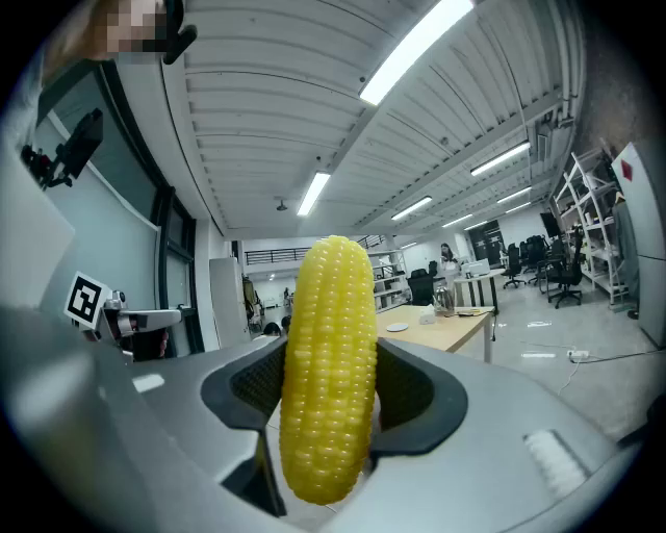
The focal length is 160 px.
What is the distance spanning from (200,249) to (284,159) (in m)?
1.95

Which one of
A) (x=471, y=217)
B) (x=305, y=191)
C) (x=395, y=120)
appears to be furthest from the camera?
(x=471, y=217)

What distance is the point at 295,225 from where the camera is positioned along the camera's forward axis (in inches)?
159.68

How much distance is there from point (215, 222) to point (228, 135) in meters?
1.86

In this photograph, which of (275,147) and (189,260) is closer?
(275,147)

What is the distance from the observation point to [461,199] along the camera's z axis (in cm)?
343.3

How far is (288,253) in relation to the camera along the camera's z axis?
548.8 cm

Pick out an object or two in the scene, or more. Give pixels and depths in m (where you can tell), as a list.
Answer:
- yellow corn cob [330, 364]
- plate [398, 327]: 0.999 m

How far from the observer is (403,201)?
3.28m

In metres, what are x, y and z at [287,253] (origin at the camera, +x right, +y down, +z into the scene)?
(-1.631, -0.230, 5.472)

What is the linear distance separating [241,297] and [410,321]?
2.77 meters

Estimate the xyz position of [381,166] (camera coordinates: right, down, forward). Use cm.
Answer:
(79.4, -155.7, 232.0)

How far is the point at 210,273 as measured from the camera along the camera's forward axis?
2.15 m

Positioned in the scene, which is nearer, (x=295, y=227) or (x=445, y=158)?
(x=445, y=158)

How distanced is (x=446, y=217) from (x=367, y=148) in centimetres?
418.0

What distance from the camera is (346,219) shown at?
4.28 meters

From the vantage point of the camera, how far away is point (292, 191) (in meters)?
2.60

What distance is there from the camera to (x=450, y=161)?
2.13 m
